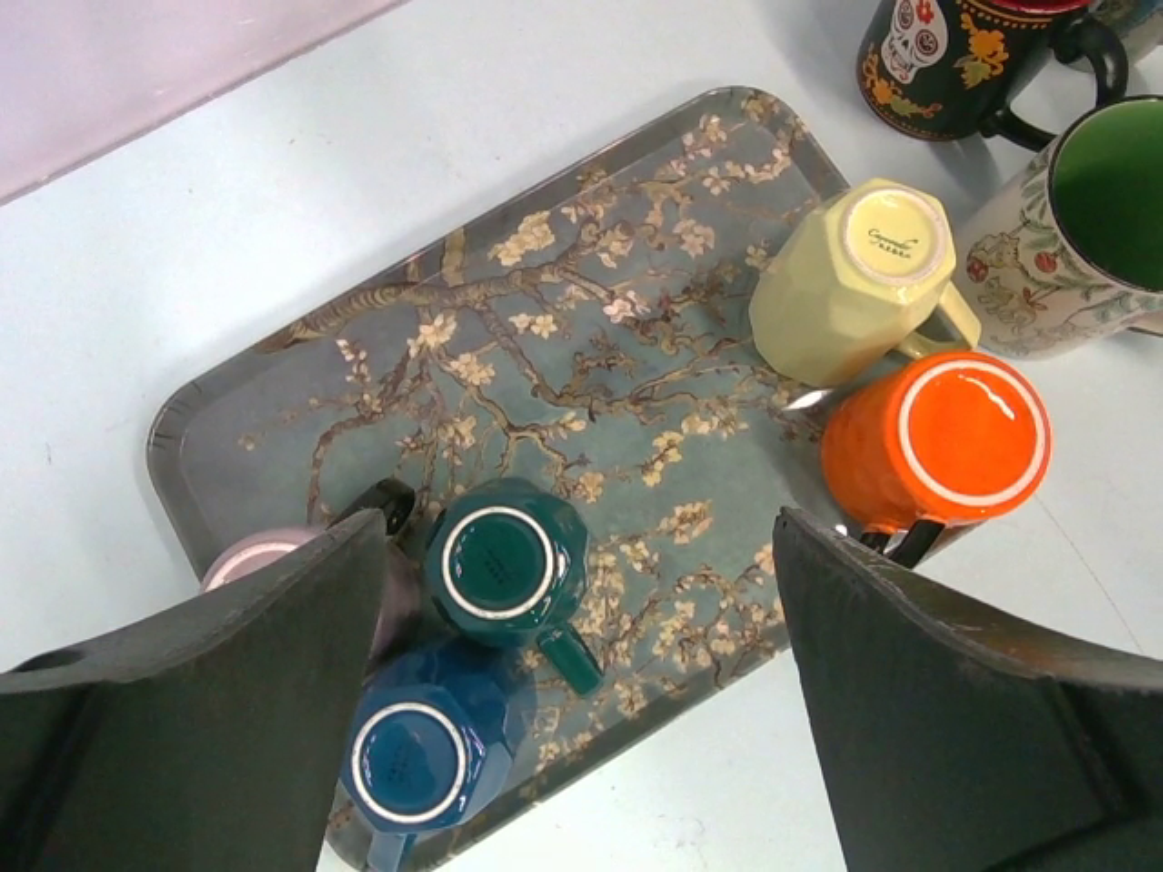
open gripper how much for the orange mug at (938, 445) (centimeters)? Digits only.
Answer:
7.8
In the real world, how long is the orange mug at (938, 445) (centimeters)? Digits only.
Answer:
11.2
What's the camera's distance to the orange mug at (938, 445) (centimeters)? Digits only.
Answer:
33.3
